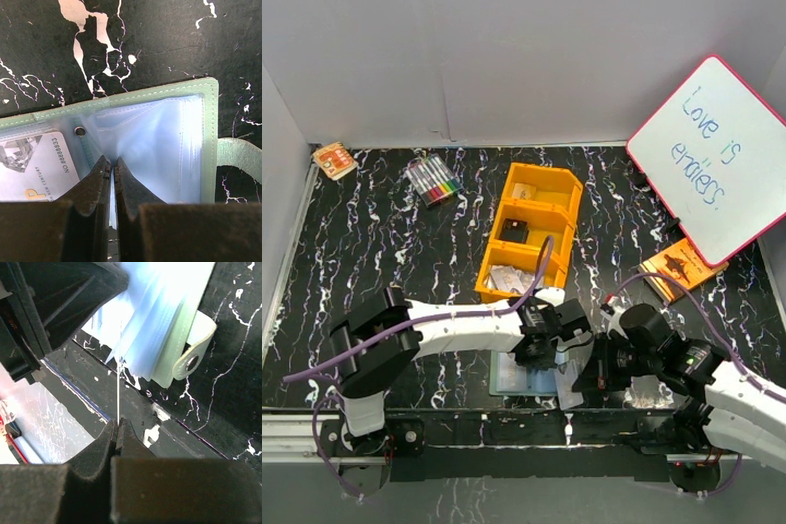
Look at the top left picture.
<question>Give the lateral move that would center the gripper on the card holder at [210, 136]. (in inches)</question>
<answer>Should be 2.3 inches right.</answer>
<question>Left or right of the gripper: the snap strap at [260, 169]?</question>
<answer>It's right for the snap strap at [260, 169].</answer>
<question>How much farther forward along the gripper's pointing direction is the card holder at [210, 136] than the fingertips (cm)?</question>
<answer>0.6 centimetres ahead.</answer>
